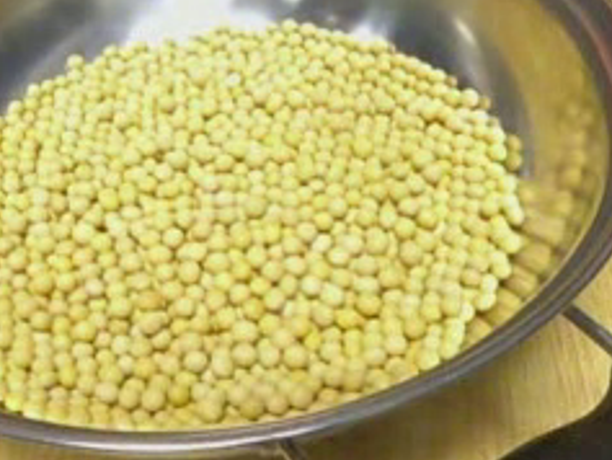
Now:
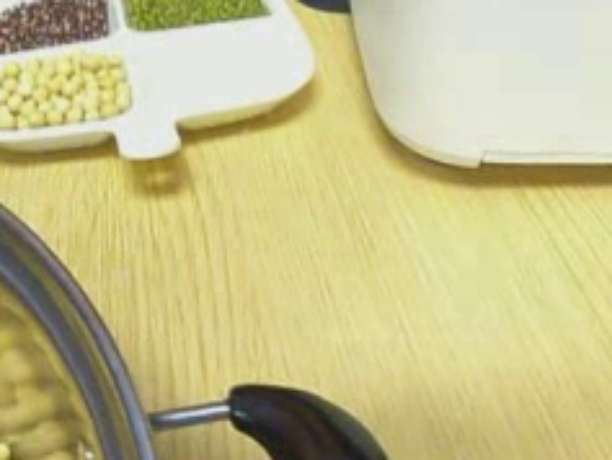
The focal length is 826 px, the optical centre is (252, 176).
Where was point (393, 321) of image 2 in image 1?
out of view
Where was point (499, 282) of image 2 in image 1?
out of view
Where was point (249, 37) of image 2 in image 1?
out of view
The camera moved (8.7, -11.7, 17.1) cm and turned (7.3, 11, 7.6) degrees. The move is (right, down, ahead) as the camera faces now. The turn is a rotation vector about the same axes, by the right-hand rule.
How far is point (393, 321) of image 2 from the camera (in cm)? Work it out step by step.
In image 1: out of view, so can't triangulate
Depth by eye ~ 24.1 cm
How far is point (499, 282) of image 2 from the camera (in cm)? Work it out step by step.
In image 1: out of view, so can't triangulate
Depth by eye ~ 25.3 cm
